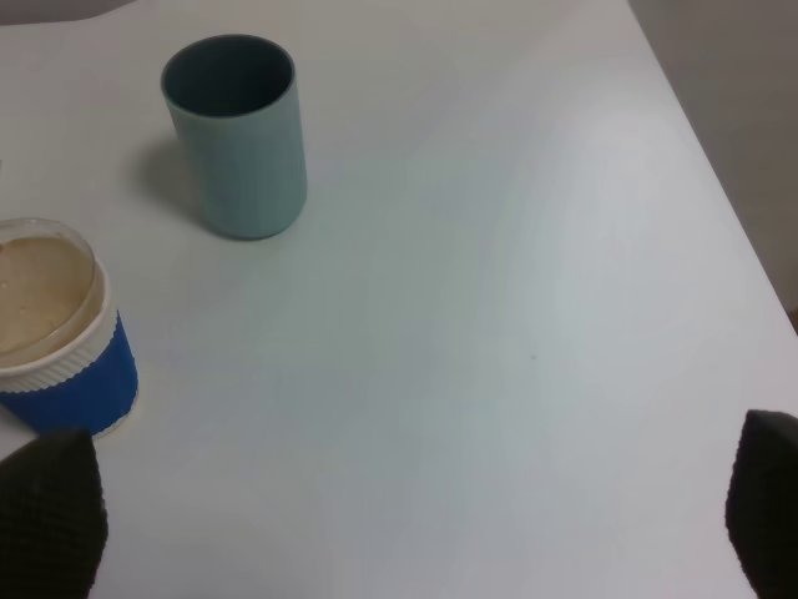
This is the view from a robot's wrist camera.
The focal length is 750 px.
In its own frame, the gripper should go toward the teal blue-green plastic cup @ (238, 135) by 8.3 centimetres to the left and 0.8 centimetres up.
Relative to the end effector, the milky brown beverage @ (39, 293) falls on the left.
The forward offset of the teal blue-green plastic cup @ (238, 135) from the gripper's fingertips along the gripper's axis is 28.3 centimetres.
